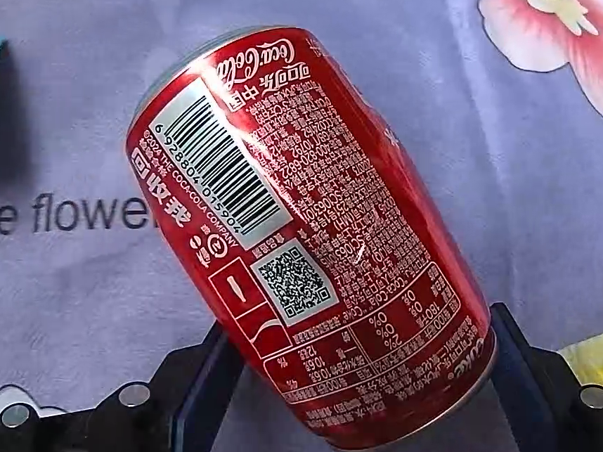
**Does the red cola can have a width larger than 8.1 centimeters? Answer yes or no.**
No

